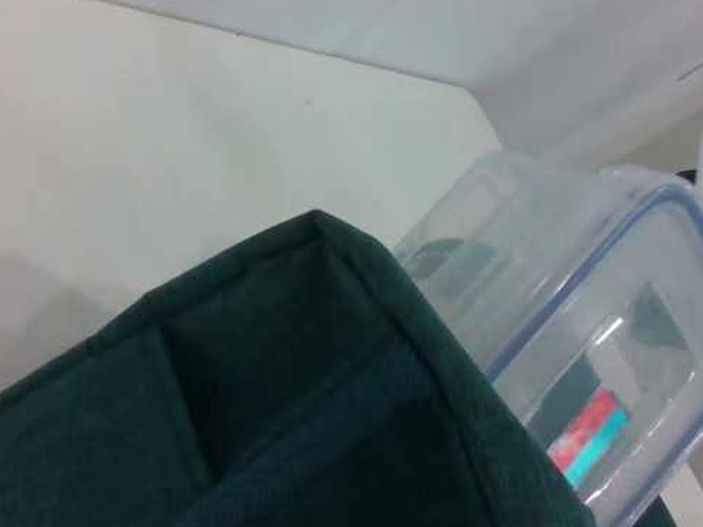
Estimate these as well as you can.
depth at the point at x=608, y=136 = 1.34 m
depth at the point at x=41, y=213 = 0.37 m
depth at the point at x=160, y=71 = 0.49 m
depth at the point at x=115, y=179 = 0.41 m
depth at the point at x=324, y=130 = 0.61 m
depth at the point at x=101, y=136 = 0.42 m
